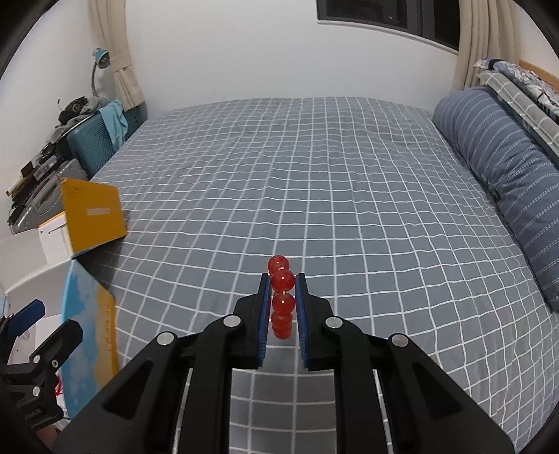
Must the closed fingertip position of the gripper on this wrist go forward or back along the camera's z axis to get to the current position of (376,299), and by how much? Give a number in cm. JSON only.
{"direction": "forward", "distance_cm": 14.6}

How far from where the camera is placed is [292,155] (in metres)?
0.58

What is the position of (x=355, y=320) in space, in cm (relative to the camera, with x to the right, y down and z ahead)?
(9.3, 12.3, 25.5)

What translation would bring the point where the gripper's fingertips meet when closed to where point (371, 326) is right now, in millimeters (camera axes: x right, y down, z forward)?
(113, 94, 117)

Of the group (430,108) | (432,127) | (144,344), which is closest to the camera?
(144,344)

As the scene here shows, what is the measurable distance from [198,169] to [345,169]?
1.344 feet

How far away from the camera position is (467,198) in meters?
0.43

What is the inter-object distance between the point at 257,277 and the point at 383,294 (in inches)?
7.45

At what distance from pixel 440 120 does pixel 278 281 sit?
0.93 metres

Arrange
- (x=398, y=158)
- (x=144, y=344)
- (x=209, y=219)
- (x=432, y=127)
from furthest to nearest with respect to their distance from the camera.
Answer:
(x=432, y=127), (x=398, y=158), (x=209, y=219), (x=144, y=344)

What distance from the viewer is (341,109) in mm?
740

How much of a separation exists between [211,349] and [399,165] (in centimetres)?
62.9

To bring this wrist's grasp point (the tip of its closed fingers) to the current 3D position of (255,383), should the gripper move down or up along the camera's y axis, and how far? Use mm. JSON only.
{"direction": "down", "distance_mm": 145}

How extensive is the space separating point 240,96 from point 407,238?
0.94 meters

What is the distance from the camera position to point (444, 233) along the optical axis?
0.35 meters

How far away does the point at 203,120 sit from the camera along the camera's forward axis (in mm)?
784

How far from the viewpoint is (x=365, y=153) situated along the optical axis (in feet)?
1.91

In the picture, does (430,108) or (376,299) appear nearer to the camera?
(376,299)

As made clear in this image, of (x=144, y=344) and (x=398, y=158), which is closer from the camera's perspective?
(x=144, y=344)

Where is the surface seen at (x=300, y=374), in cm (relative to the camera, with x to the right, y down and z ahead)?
(1.8, 17.2, 20.8)

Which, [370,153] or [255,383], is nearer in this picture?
[255,383]

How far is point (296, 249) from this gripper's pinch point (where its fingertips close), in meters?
0.23

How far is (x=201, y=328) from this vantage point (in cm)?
25.6

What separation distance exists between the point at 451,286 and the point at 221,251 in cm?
39.6

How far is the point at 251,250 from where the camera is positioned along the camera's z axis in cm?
35.5

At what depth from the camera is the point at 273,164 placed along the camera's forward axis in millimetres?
553

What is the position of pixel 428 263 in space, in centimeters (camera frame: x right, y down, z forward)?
(24.7, 6.2, 30.7)
